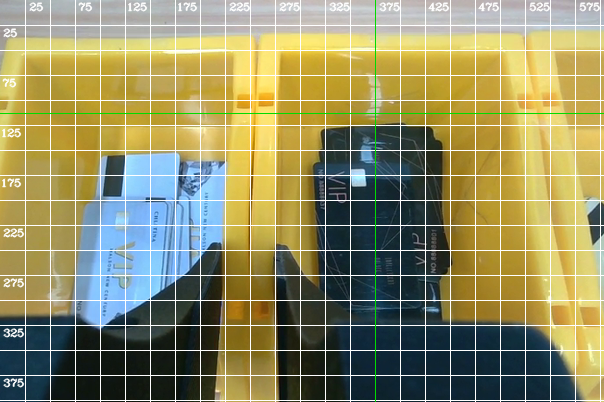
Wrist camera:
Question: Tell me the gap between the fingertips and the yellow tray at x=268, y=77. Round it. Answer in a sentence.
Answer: The gap between the jaw tips and the yellow tray at x=268, y=77 is about 8 cm.

